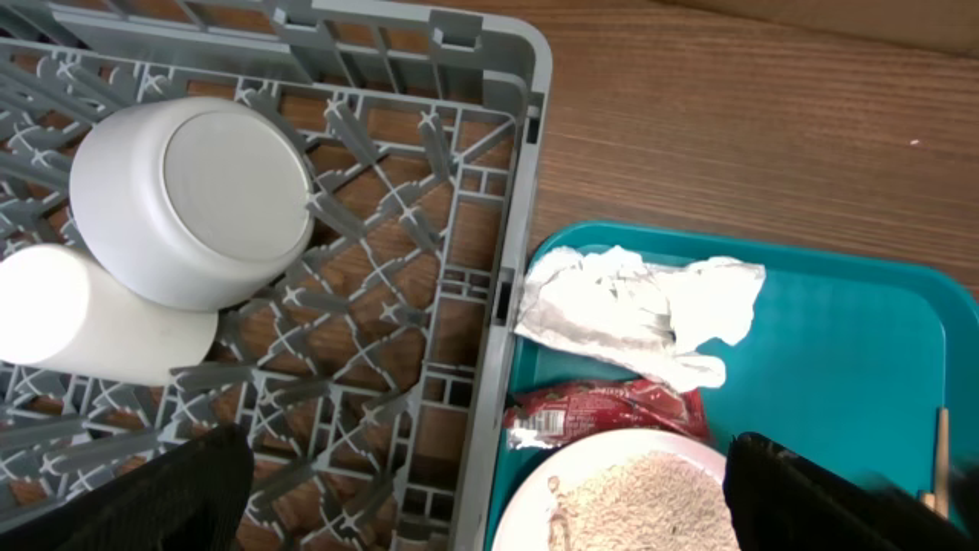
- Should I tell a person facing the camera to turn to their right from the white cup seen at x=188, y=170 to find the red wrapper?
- No.
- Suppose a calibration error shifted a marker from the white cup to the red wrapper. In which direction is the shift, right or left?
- Right.
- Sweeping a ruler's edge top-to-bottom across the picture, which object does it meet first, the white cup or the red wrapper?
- The white cup.
